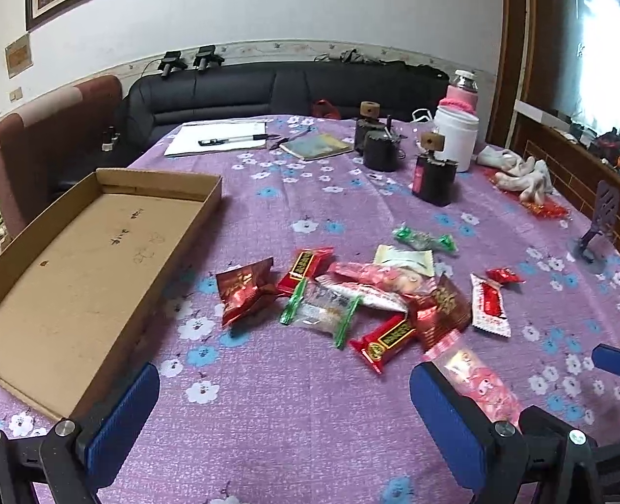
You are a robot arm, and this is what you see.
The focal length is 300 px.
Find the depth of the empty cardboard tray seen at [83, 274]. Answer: 235 millimeters
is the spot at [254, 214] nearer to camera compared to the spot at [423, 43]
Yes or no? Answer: yes
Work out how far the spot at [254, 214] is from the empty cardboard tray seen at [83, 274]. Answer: 199 millimeters
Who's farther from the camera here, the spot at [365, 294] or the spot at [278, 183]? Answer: the spot at [278, 183]
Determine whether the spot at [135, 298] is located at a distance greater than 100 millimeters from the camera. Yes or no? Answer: yes
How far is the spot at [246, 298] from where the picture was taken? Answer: 211 millimeters
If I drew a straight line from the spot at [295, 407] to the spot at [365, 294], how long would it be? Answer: 97 millimeters
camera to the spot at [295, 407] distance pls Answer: 171 millimeters
